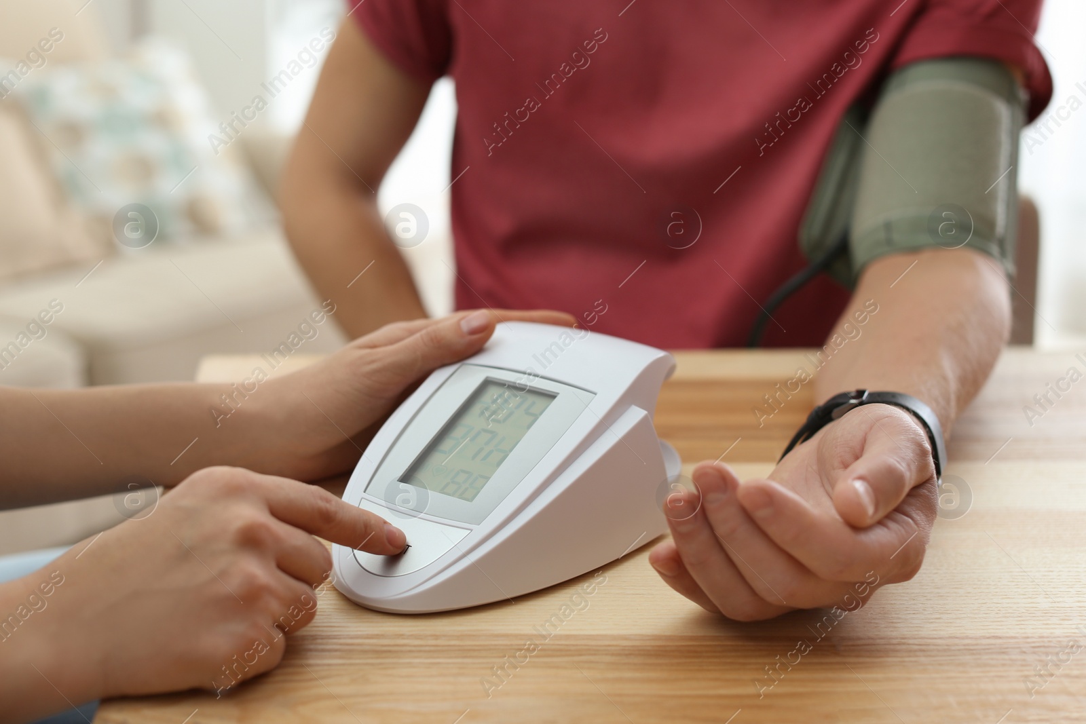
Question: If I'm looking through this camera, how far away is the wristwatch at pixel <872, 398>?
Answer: 57.7 cm from the camera.

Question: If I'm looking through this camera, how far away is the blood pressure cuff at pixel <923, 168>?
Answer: 71.8 cm from the camera.

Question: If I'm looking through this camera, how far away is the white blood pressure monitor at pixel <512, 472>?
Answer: 53.8 cm from the camera.

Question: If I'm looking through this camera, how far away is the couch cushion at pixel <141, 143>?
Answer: 171.9 cm from the camera.

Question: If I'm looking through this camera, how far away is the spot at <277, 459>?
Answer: 62.2 cm from the camera.

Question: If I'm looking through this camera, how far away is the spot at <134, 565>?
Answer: 48.5 cm from the camera.

